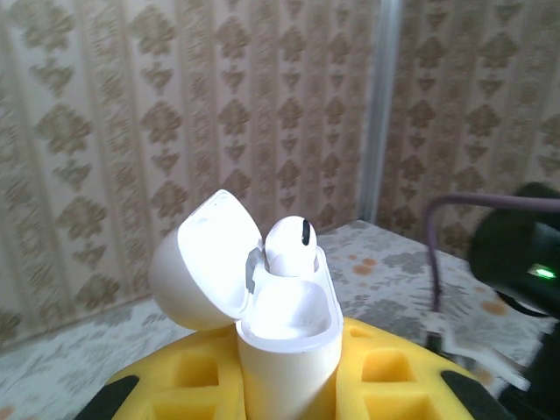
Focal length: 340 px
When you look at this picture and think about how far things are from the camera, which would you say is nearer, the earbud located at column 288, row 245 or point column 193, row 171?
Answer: The earbud located at column 288, row 245.
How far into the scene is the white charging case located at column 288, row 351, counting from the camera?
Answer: 58 millimetres.
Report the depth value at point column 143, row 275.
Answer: 624 millimetres.
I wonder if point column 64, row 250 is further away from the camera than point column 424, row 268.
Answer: No.
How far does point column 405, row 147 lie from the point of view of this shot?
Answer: 871 millimetres.
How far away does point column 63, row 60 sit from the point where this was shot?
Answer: 459 millimetres.
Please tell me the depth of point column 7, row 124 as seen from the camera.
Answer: 441 millimetres.
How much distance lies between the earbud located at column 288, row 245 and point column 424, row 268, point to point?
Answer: 704 millimetres.
